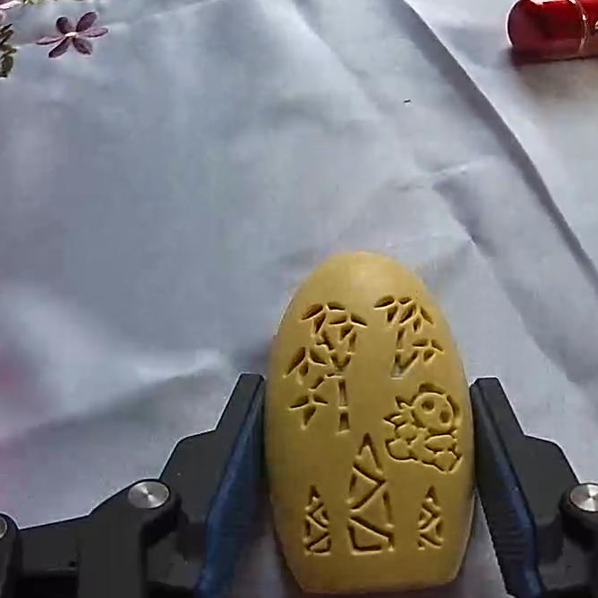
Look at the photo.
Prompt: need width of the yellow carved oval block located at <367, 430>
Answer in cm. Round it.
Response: The yellow carved oval block located at <367, 430>: about 4 centimetres.

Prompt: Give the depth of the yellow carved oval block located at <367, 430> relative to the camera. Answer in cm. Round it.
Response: About 10 centimetres from the camera.

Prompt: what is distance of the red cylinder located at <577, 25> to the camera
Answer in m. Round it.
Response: The camera is 0.19 metres from the red cylinder located at <577, 25>.

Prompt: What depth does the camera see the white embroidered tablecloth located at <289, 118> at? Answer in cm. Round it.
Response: The white embroidered tablecloth located at <289, 118> sits about 17 centimetres away.

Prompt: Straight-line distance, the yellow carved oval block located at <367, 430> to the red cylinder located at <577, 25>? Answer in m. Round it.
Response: Estimated: 0.17 metres.

